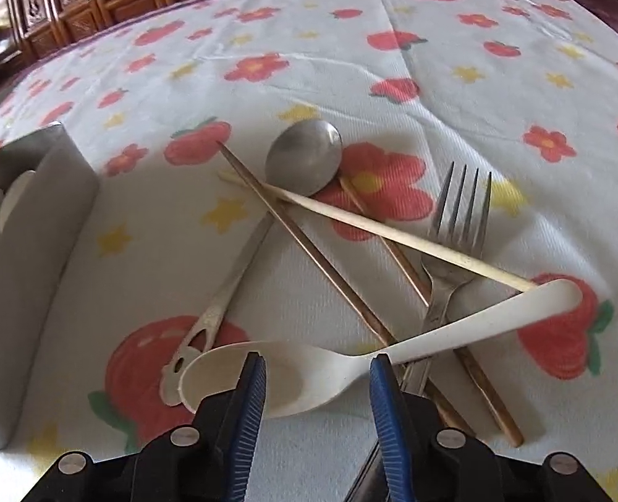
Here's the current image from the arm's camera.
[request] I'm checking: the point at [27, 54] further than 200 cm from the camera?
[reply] no
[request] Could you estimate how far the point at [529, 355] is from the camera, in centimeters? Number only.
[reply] 12.9
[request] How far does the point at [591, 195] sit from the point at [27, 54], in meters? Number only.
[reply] 1.852
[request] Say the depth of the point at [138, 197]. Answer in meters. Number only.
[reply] 0.225
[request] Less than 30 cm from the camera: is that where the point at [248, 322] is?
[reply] yes
